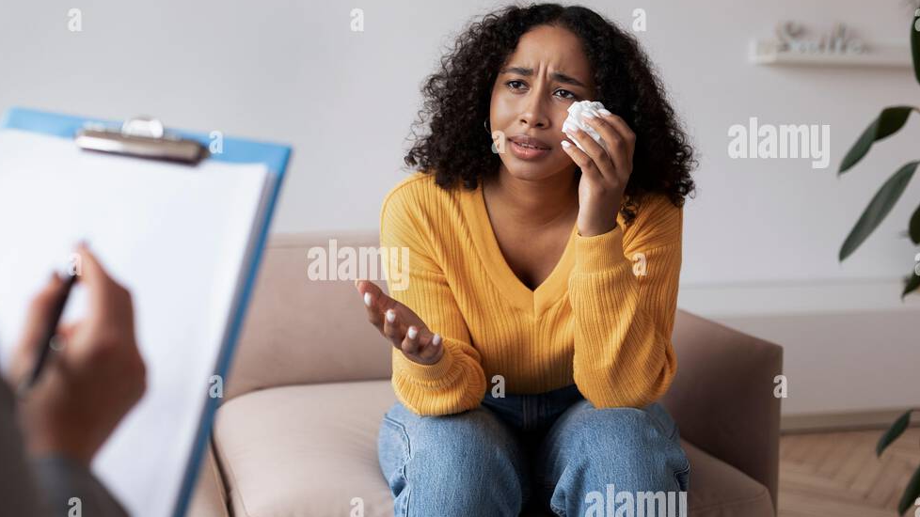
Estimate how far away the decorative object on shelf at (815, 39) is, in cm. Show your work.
Edges: (774, 41), (869, 44)
Real size ~ 28.4 cm
Size in the image = sqrt((869 - 774)**2 + (44 - 41)**2) = 95 px
Focal length ~ 1020 px
Distance = focal length * real size / size in the image = 1020 * 28.4 / 95 = 304.9 cm
